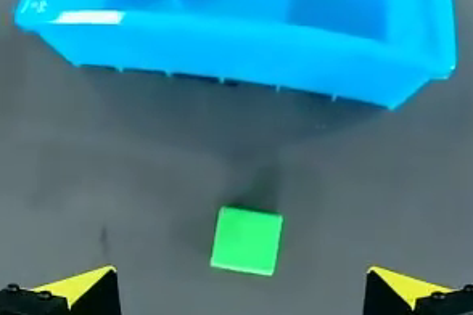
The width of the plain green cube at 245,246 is 3.1cm.
